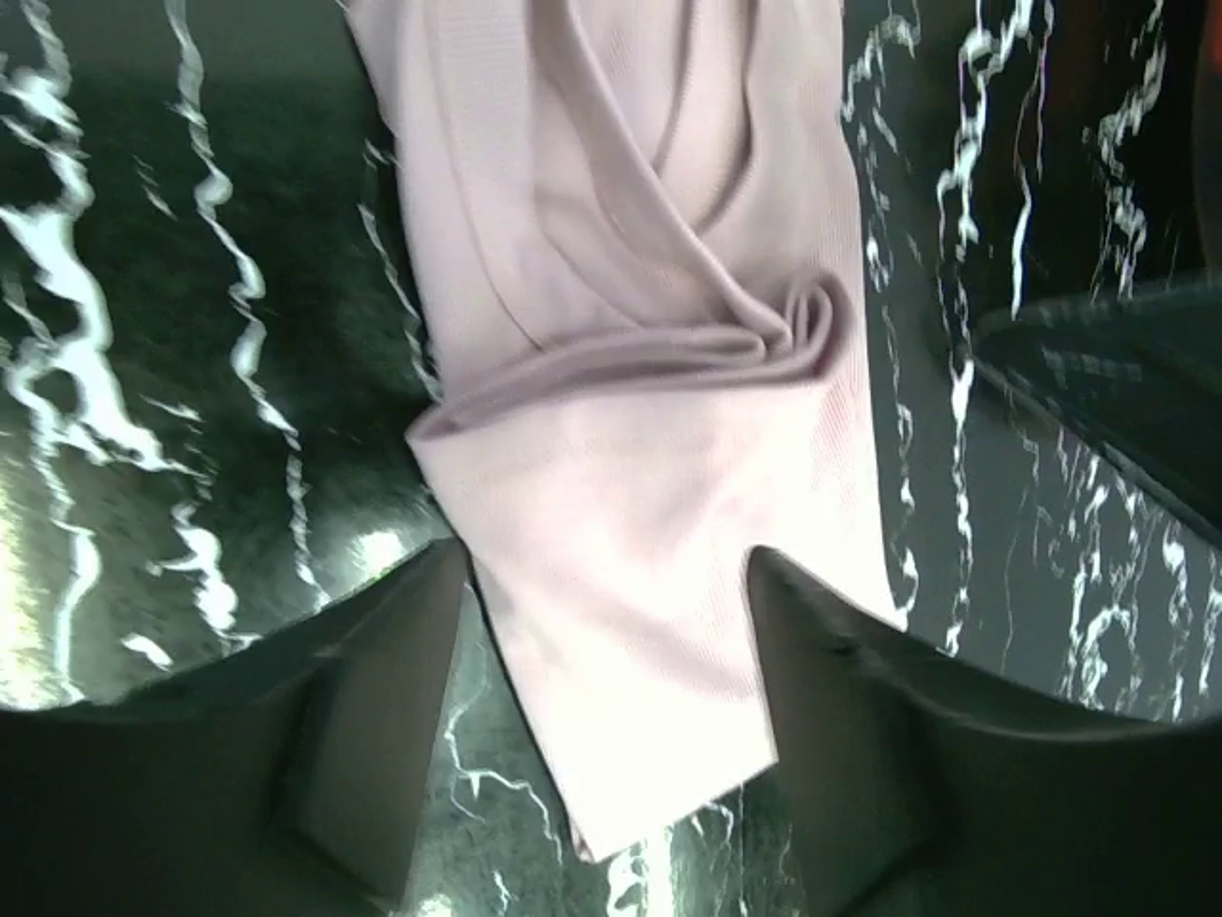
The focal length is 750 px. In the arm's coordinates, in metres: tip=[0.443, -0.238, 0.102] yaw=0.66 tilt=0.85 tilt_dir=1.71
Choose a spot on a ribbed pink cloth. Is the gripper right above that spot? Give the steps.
Ribbed pink cloth: at (631, 186)
Going straight down, the gripper lands at: (488, 503)
Offset right in the picture: about 0.045 m
Offset up in the picture: about 0.089 m
Picture right, in the arm's axes = (cos(yaw), sin(yaw)) = (cos(0.66), sin(0.66)) = (0.790, 0.613)
Picture up, in the arm's axes = (-sin(yaw), cos(yaw)) = (-0.613, 0.790)
Move = offset right * picture right + offset up * picture up = 0.045 * (0.790, 0.613) + 0.089 * (-0.613, 0.790) = (-0.019, 0.098) m
New position = tip + move = (0.443, -0.238) + (-0.019, 0.098) = (0.424, -0.140) m
Distance to move = sqrt((-0.019)^2 + 0.098^2) = 0.100 m
Lined up (within 0.02 m)? 0.100 >= 0.02, so no
